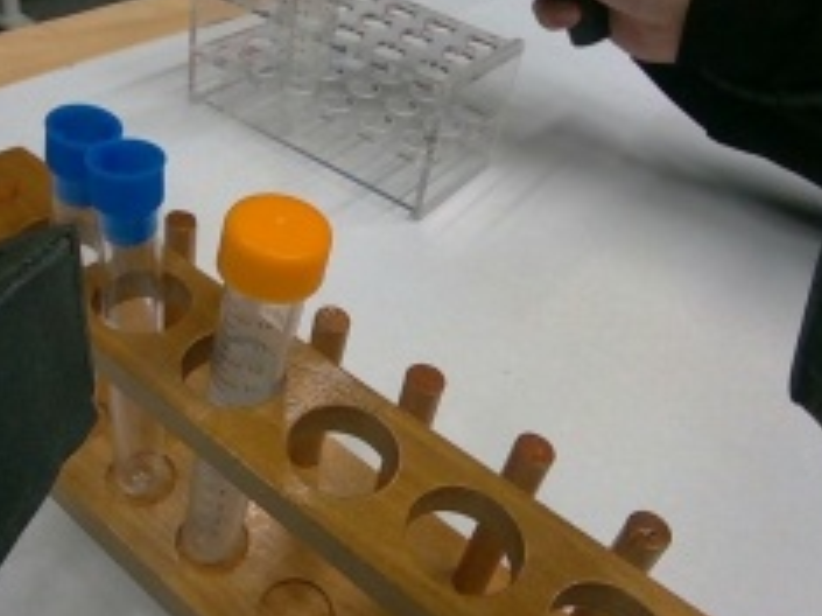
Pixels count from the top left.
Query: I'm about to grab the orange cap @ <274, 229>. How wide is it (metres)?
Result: Approximately 0.020 m.
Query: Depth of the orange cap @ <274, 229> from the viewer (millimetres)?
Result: The depth is 143 mm.
